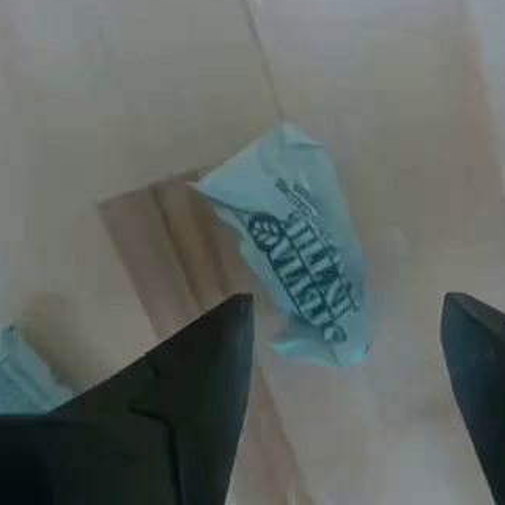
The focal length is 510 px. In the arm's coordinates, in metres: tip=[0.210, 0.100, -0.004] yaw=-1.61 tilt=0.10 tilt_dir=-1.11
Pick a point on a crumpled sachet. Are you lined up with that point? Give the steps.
Crumpled sachet: pixel (299, 254)
Going straight down, the gripper lands at: (348, 309)
Gap right in the picture ≈ -0.011 m
Gap up in the picture ≈ 0.013 m
Picture right, in the arm's axes = (cos(yaw), sin(yaw)) = (cos(-1.61), sin(-1.61)) = (-0.039, -0.999)
Picture up, in the arm's axes = (-sin(yaw), cos(yaw)) = (0.999, -0.039)
Move = gap right · picture right + gap up · picture up = -0.011 · (-0.039, -0.999) + 0.013 · (0.999, -0.039) = (0.013, 0.010) m
Goal = tip + move = (0.210, 0.100) + (0.013, 0.010) = (0.223, 0.110) m
Length of the move = √(0.013² + 0.010²) = 0.016 m
Lined up (within 0.02 m)? 0.016 < 0.02, so yes
